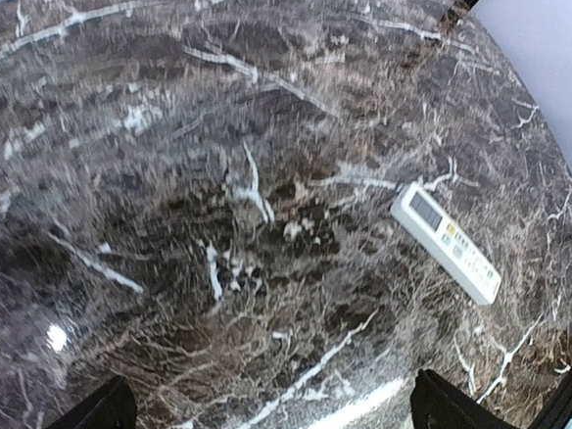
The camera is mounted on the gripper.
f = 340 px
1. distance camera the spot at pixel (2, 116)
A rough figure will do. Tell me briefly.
Maybe 22 cm.
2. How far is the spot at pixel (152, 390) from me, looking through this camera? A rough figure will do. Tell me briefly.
Around 20 cm.
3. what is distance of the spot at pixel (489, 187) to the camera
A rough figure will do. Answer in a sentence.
That's 37 cm.
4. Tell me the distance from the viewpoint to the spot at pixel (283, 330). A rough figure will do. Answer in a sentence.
Its depth is about 24 cm.
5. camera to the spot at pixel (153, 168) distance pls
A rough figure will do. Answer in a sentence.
I'd estimate 25 cm.
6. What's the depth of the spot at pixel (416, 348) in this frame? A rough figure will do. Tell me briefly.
Depth: 27 cm.
